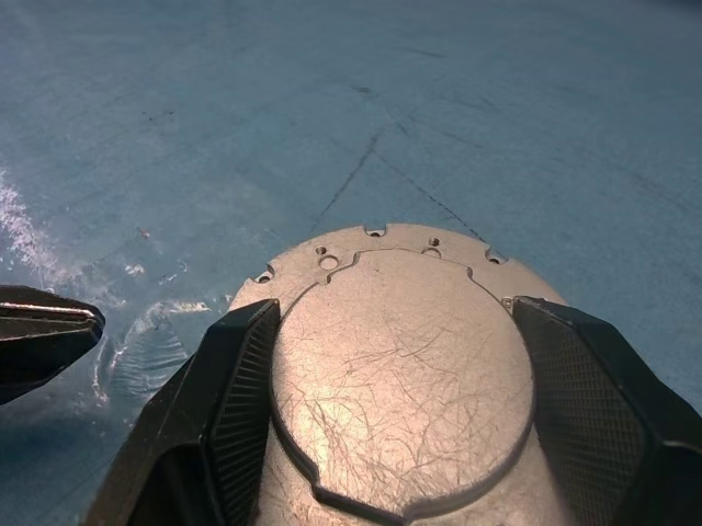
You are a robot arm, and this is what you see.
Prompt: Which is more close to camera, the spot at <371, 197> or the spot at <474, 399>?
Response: the spot at <474, 399>

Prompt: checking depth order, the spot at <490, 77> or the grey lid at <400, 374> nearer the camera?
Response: the grey lid at <400, 374>

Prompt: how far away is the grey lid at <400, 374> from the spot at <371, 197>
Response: 0.120 metres

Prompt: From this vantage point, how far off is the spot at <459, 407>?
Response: 0.085 metres

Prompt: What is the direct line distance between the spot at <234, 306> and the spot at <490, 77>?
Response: 0.243 metres

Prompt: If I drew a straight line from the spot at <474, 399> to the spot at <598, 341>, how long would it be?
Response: 0.025 metres

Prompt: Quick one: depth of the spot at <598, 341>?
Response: 0.077 metres

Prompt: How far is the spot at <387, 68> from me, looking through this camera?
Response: 0.278 metres

